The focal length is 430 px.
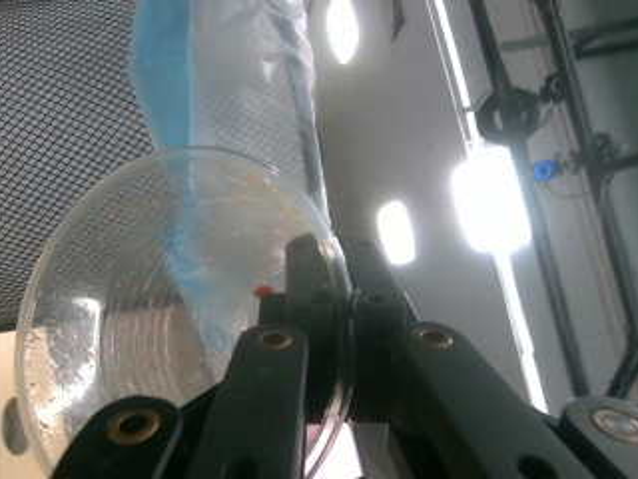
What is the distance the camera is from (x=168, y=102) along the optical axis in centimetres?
16.3

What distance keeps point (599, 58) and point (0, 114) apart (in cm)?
275.6

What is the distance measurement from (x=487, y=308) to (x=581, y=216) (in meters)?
0.952

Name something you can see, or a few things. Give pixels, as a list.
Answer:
- mesh [14, 150]
- cup [144, 320]

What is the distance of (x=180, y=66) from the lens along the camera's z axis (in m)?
0.160

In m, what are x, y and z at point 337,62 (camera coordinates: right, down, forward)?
(0.144, -1.406, 3.468)

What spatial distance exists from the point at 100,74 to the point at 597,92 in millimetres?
2660

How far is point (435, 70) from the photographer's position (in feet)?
9.268

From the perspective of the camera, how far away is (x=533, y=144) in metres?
2.484

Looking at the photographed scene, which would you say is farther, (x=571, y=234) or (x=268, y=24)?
(x=571, y=234)

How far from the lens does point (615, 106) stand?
2.269 m

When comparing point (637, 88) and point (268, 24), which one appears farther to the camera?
point (637, 88)

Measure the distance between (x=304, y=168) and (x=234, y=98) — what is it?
0.044 metres

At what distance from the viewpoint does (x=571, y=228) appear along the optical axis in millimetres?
2429

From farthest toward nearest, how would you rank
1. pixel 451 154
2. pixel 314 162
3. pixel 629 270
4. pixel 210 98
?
1. pixel 451 154
2. pixel 629 270
3. pixel 314 162
4. pixel 210 98

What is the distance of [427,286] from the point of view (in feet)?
11.705

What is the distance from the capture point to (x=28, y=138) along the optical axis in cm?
18.0

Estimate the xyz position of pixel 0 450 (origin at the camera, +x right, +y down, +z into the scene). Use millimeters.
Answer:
(-258, 171, 331)
